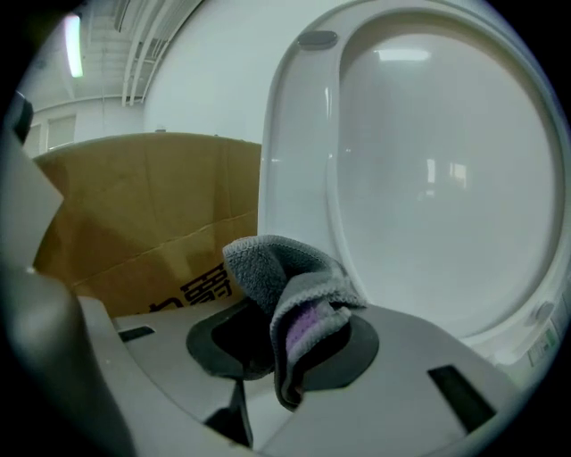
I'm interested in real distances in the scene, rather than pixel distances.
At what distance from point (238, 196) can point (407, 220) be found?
0.691ft

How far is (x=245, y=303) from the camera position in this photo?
0.077m

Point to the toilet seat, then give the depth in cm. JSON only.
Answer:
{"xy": [299, 170], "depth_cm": 10.3}

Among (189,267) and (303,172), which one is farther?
(189,267)

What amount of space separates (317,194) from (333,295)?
0.237ft

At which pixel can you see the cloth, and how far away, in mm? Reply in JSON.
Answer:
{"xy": [267, 267], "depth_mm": 83}

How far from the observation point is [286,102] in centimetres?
9.3

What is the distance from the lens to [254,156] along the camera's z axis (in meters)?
0.211

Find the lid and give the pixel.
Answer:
[446,178]

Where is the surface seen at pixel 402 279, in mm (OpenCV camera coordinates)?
(94, 44, 84)

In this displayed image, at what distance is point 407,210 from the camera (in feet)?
0.246

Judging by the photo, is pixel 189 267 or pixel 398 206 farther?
pixel 189 267

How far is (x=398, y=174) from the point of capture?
0.240 ft

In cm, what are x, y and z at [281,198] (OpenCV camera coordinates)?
(-0.4, -2.3, 11.3)

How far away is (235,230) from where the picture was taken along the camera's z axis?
0.214 m

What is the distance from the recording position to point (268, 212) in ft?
0.371

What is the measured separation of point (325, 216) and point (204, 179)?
151 millimetres

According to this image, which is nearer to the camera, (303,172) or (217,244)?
(303,172)

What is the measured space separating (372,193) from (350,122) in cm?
5.4

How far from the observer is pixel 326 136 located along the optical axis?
0.088 metres
